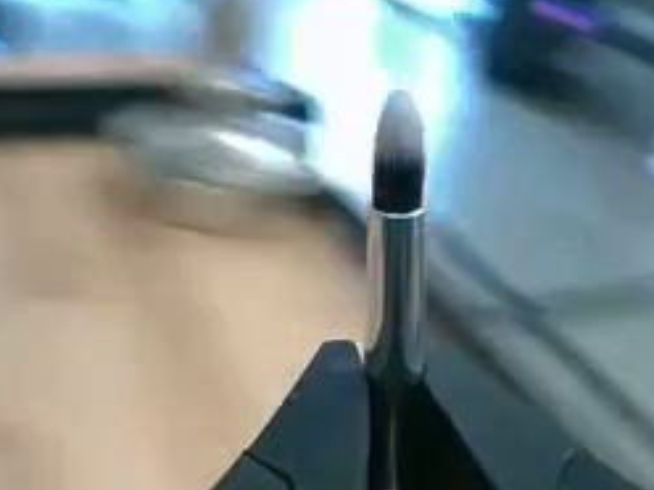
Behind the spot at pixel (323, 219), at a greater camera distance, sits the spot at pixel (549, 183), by 223 centimeters.
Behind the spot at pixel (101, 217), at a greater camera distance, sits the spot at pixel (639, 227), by 210 centimeters.
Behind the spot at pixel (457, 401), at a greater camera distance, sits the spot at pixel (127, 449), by 30 centimeters.
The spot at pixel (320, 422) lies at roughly 8 centimeters from the camera.
